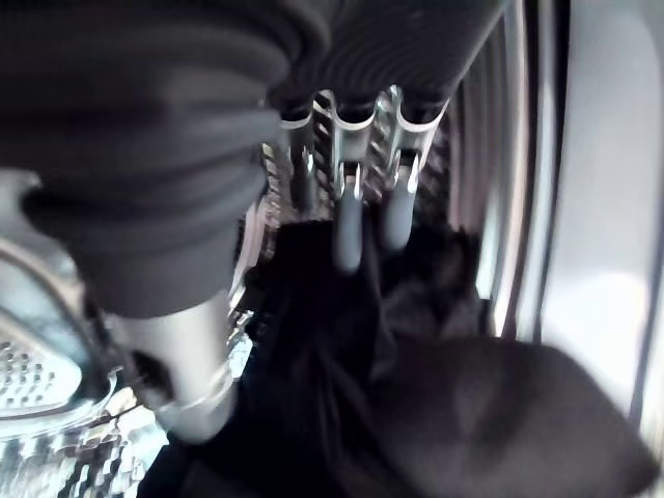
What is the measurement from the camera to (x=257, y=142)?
0.06m

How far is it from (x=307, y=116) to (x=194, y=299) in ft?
0.27

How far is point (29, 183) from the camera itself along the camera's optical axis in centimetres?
5.8

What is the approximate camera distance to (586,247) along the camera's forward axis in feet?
0.66

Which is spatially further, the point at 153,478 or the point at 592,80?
the point at 592,80

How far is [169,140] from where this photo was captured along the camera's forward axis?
4.6 centimetres

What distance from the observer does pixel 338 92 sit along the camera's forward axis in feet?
0.28

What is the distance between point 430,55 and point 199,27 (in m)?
0.06

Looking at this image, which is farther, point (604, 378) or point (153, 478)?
point (604, 378)

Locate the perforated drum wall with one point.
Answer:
(42, 437)

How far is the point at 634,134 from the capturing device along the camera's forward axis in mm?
177

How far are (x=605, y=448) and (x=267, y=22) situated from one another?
6.91 inches

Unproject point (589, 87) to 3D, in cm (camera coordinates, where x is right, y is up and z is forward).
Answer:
(14.9, 9.7, 17.7)

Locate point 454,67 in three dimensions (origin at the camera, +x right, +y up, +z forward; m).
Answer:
(0.036, 0.052, 0.086)

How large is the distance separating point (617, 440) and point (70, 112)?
191mm

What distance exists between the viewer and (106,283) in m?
0.06

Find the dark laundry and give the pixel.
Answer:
(415, 394)

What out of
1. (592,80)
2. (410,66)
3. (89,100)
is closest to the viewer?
(89,100)

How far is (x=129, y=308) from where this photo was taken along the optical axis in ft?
0.21
